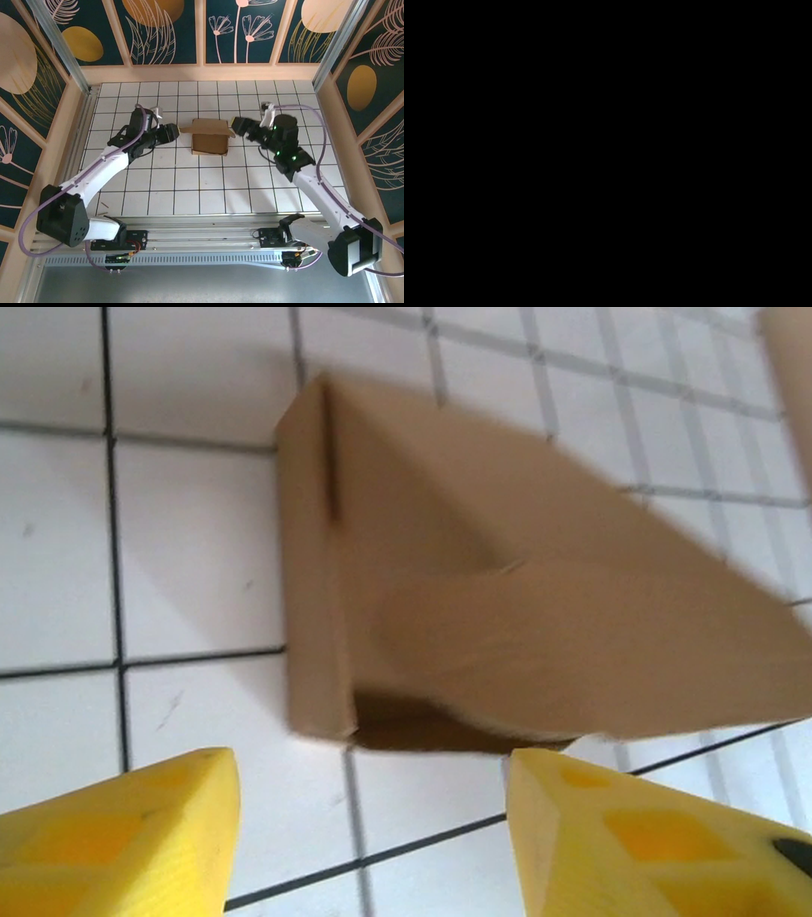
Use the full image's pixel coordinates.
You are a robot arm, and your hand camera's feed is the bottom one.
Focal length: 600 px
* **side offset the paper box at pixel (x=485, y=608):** right by 0.030 meters
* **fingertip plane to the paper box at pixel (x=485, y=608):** 0.064 meters
